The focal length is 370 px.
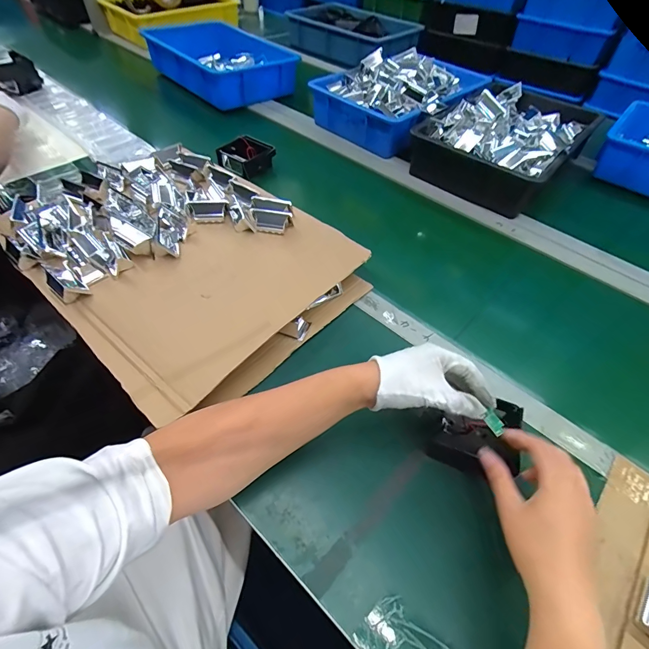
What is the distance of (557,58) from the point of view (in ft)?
3.723

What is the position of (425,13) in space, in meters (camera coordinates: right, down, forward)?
(0.350, -1.073, 1.282)

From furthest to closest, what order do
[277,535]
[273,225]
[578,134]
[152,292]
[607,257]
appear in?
[578,134] > [607,257] > [273,225] > [152,292] > [277,535]

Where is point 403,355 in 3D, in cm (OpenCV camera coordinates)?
(8.0, 3.1, 37.7)

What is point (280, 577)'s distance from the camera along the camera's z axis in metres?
0.807

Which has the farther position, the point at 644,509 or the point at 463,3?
the point at 463,3

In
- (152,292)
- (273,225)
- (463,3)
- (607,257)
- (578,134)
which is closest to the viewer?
(152,292)

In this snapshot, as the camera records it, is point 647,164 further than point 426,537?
Yes

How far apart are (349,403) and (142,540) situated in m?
0.213

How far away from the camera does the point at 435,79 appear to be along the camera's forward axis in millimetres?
905

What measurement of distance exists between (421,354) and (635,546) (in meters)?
0.283

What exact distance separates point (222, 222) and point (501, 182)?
51.3cm

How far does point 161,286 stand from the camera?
1.760 ft

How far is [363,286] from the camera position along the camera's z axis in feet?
1.909

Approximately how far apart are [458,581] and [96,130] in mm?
1040

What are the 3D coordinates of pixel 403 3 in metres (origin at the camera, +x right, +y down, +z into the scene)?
(0.280, -1.134, 1.313)

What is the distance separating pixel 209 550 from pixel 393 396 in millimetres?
362

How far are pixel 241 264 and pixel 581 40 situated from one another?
4.055 feet

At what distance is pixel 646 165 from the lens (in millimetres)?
770

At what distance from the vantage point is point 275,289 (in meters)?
0.617

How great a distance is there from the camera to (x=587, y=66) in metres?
1.102

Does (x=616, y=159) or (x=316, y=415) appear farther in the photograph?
(x=616, y=159)

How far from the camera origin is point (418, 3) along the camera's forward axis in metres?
1.286
